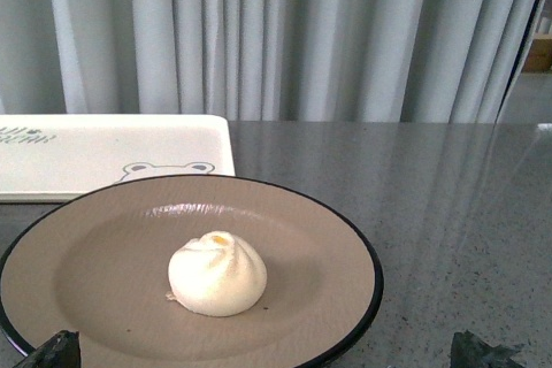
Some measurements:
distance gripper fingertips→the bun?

That's about 5.9 in.

